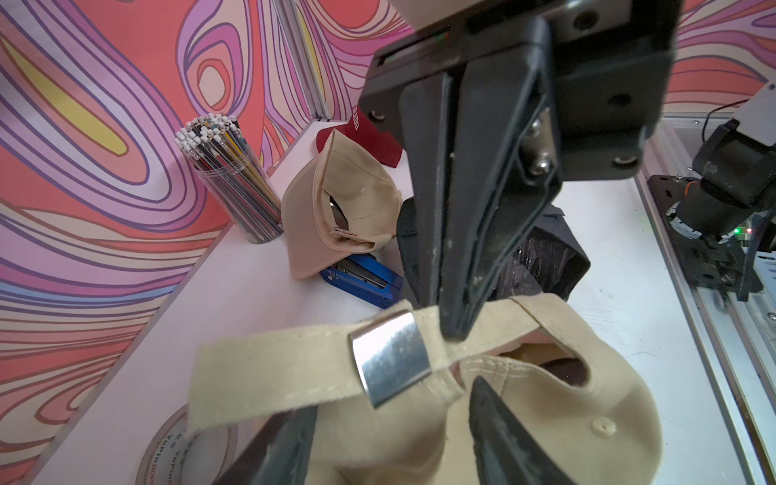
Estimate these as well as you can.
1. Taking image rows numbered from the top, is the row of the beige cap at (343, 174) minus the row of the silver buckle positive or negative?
Negative
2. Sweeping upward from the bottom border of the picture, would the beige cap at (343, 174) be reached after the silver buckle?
Yes
